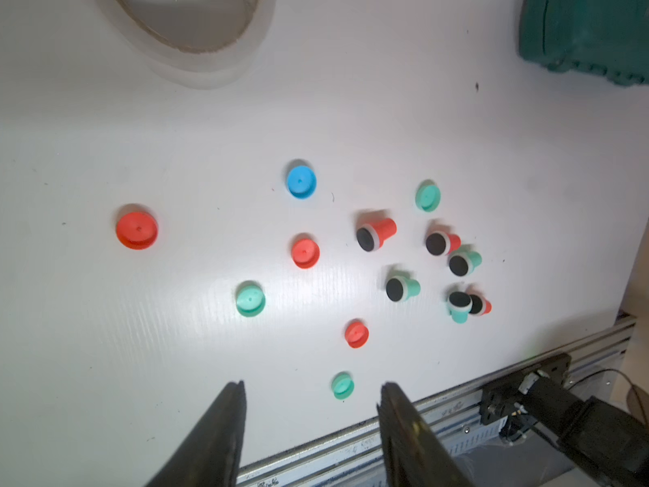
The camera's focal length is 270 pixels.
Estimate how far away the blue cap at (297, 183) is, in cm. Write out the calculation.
Real span ≈ 2.6 cm
Opposite edges: (288, 188), (315, 175)
Apparent span = √((315 - 288)² + (188 - 175)²) = 30 px
Distance = focal length · real span / apparent span = 270 · 2.6 / 30 = 23.4 cm
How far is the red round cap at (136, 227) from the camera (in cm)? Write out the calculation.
Real span ≈ 2.6 cm
Opposite edges: (136, 212), (136, 249)
Apparent span = 249 - 212 = 37 px
Distance = focal length · real span / apparent span = 270 · 2.6 / 37 = 19.0 cm
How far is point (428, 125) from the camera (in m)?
0.264
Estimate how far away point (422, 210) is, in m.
0.288
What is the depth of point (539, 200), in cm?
34.7
